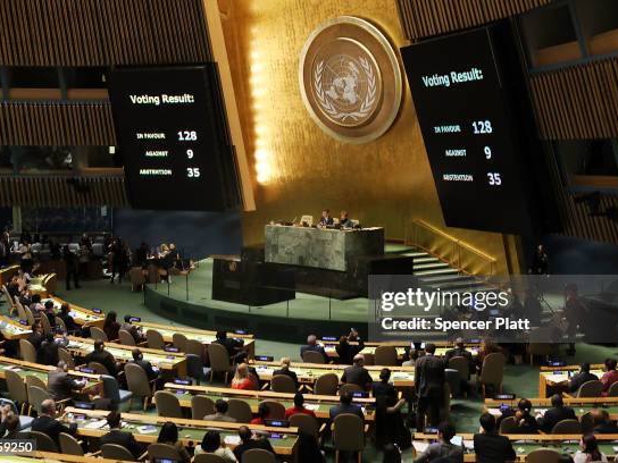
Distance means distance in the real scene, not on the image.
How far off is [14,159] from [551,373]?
16532 millimetres

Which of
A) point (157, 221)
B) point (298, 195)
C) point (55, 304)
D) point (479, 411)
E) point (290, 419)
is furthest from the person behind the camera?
point (157, 221)

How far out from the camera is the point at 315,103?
24.1 m

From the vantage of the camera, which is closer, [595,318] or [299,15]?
[595,318]

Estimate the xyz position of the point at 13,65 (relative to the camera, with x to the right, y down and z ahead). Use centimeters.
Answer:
(-726, -408, 2346)

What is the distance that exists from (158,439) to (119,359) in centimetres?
523

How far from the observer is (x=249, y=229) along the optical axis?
26244mm

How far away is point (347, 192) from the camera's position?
79.2 feet

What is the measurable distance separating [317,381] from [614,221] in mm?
6958

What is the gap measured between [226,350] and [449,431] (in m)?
6.58

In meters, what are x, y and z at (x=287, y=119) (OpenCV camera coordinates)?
(-0.54, -2.89, 24.72)

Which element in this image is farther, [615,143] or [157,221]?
[157,221]

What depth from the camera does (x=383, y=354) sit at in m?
15.5

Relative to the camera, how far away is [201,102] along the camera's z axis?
22054 millimetres

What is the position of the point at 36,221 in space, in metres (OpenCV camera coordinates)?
(-9.41, -0.33, 33.09)

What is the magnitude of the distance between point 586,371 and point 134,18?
14.4 m

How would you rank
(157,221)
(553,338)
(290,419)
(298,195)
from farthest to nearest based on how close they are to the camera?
1. (157,221)
2. (298,195)
3. (553,338)
4. (290,419)

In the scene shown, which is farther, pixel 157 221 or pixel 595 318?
pixel 157 221

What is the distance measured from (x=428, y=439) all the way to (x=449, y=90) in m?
9.21

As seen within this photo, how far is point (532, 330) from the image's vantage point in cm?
1775

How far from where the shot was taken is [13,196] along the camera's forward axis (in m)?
25.6

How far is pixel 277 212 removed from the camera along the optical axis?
25482mm

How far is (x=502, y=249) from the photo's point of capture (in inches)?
850
